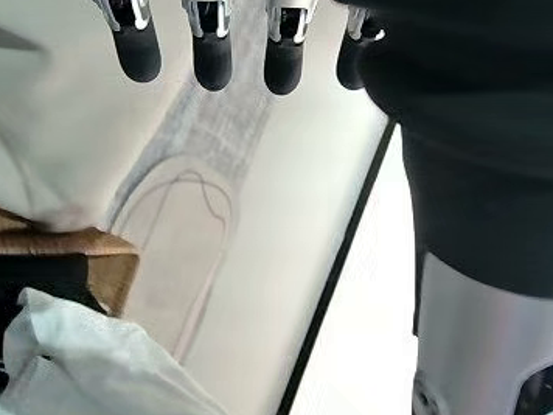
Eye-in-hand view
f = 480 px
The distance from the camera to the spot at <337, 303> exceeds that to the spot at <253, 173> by thirty-one inches.
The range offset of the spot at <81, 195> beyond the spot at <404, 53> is sixteen inches.
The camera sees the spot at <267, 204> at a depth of fifty-five inches.
